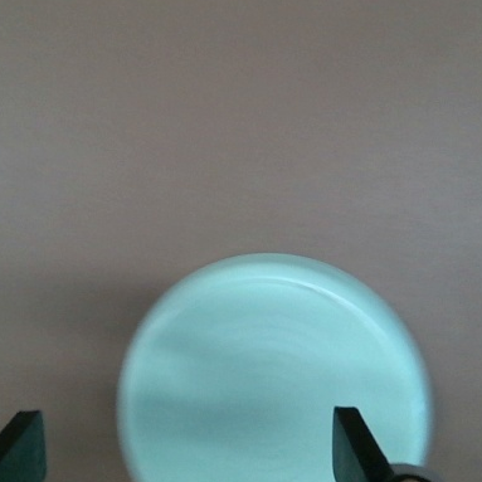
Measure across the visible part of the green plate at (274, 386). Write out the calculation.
True size ≈ 18.0 cm
Edges: (118, 391), (429, 391)
Size in the image = 429 − 118 = 311 px
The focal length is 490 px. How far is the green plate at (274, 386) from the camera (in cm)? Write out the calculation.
Distance = focal length × true size / size in the image = 490 × 18.0 / 311 = 28.4 cm
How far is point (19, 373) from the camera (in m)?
0.323
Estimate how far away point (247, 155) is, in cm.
30.0
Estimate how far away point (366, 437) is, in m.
0.127
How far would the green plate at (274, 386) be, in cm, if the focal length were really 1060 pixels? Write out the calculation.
Distance = focal length × true size / size in the image = 1060 × 18.0 / 311 = 61.4 cm
